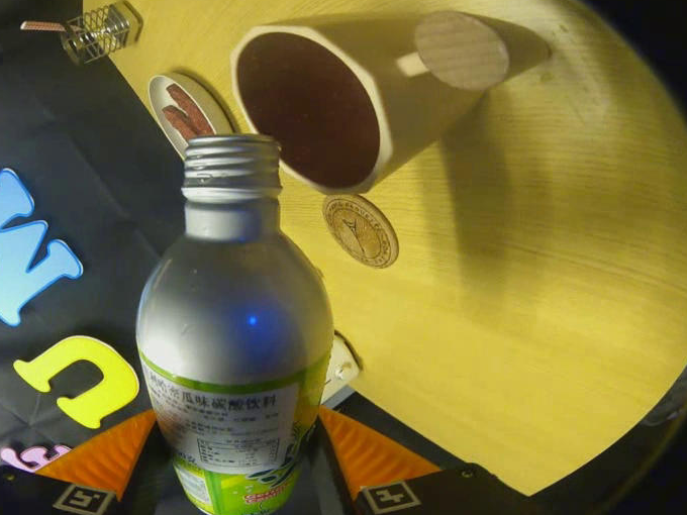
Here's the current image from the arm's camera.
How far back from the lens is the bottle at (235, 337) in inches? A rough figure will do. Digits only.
3
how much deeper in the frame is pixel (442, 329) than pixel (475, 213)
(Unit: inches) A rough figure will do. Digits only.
5
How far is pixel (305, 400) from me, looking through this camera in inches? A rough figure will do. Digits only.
4
